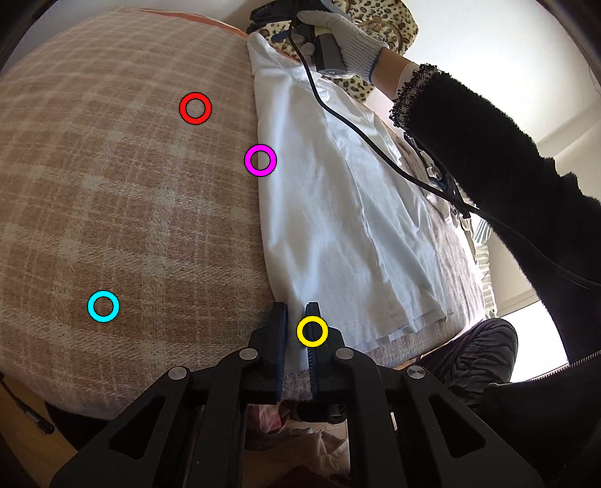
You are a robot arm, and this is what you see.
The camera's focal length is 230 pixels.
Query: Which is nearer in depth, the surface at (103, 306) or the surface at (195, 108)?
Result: The surface at (103, 306)
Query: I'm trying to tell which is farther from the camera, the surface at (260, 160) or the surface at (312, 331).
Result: The surface at (260, 160)
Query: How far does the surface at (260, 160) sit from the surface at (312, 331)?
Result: ~0.126 m
